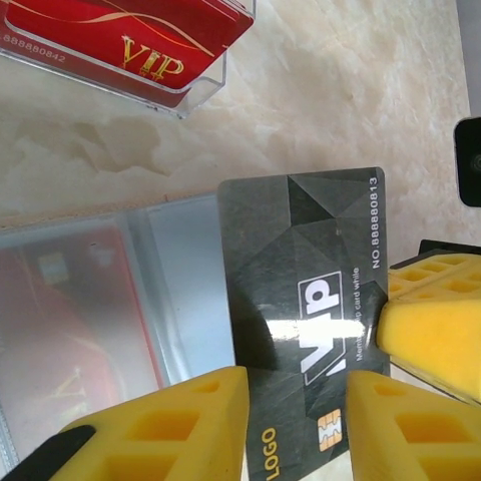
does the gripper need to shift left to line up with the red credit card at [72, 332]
yes

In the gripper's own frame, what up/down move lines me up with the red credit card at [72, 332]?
down: 2.1 cm

